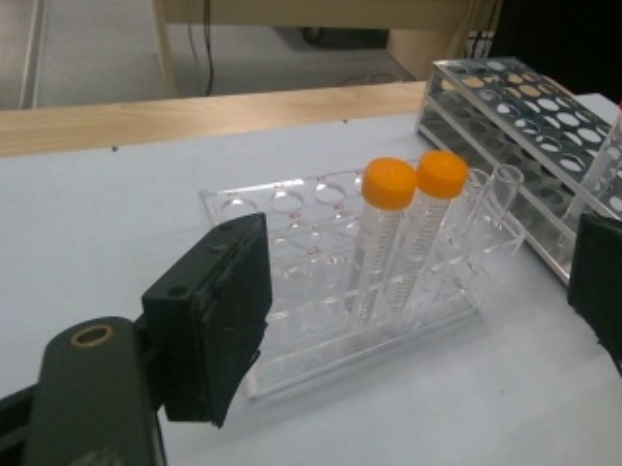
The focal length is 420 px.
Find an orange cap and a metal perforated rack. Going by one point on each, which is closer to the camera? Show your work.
Orange cap: at (389, 179), depth ≈ 16.0 cm
Metal perforated rack: at (498, 115), depth ≈ 32.2 cm
Comparison: 16.0 < 32.2
Closer: orange cap
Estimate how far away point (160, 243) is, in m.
0.268
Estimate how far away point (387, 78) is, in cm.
207.5
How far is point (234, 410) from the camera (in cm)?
20.5
